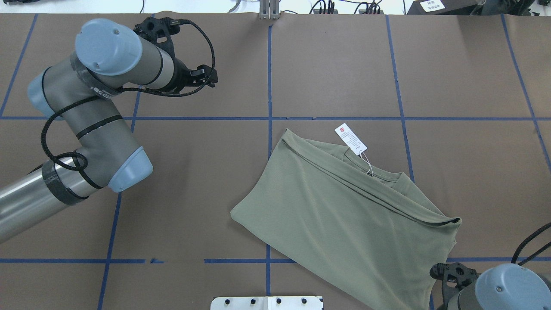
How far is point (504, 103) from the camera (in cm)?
93.1
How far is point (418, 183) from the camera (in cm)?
83.0
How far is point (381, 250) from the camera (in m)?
0.763
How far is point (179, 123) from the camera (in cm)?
89.2
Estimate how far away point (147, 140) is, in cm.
86.7
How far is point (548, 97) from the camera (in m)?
0.933
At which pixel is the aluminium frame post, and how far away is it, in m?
(269, 9), 0.994 m
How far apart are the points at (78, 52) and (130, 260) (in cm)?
53.9
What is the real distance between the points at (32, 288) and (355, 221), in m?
0.813
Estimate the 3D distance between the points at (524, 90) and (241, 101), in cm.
88.1
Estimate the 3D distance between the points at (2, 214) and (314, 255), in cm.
60.4
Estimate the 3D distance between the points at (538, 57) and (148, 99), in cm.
125.7
